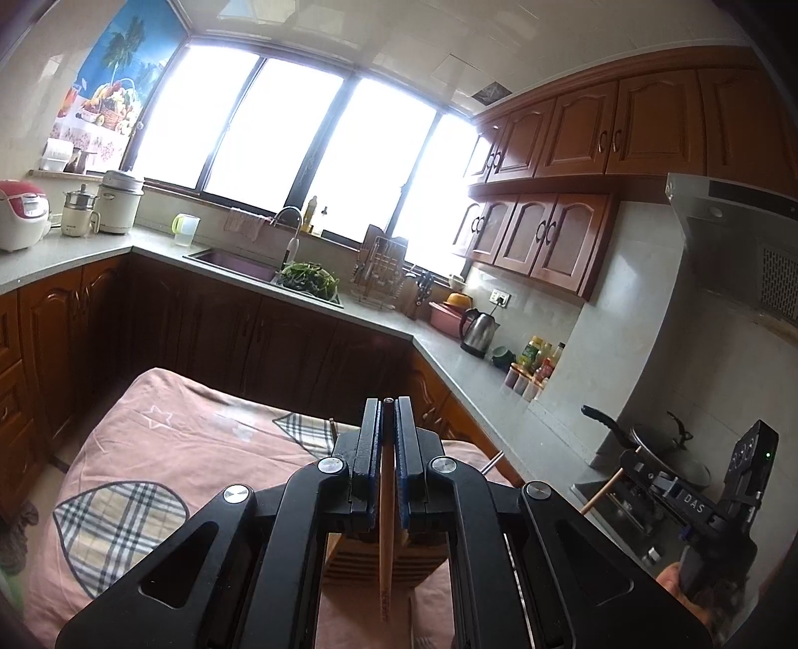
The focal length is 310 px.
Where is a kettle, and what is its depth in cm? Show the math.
Pixel: (483, 325)
Endpoints: (460, 322), (492, 338)
Apparent size = sqrt((492 - 460)^2 + (338 - 322)^2) = 36 px
True size: about 19.1 cm
Depth = focal length * true size / apparent size = 310 * 19.1 / 36 = 164.5 cm
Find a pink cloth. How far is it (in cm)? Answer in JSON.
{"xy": [189, 438], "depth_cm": 40.0}
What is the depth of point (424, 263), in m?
2.120
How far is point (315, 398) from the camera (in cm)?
145.2
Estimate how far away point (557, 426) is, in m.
0.896
